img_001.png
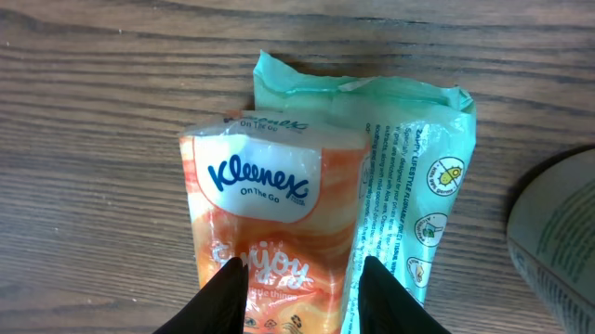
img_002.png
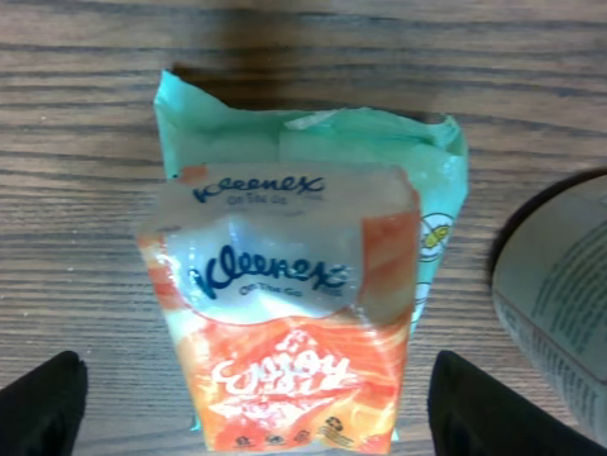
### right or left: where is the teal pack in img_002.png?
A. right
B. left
B

